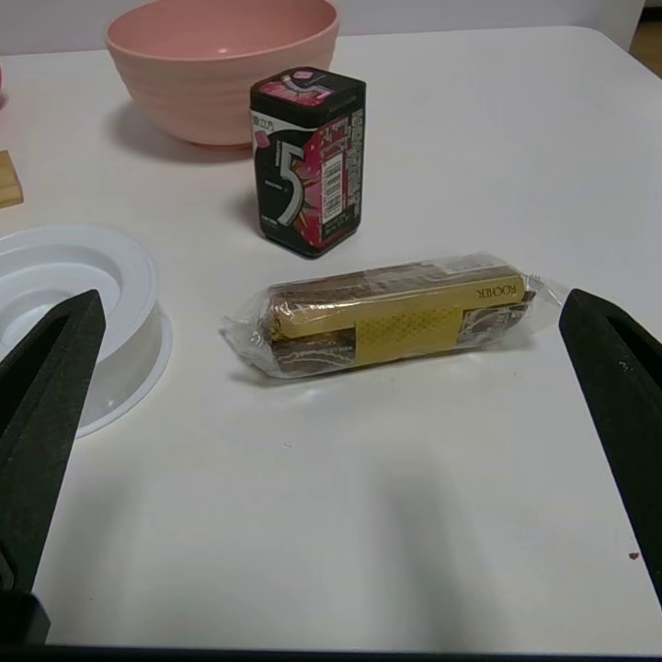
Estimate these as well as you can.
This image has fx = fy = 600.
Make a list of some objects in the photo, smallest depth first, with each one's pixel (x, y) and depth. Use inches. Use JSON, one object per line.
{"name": "wrapped brown snack bar", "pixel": [377, 315], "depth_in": 8.9}
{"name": "black gum container", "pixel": [308, 122], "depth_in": 10.1}
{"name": "pink bowl", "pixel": [191, 66], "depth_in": 12.8}

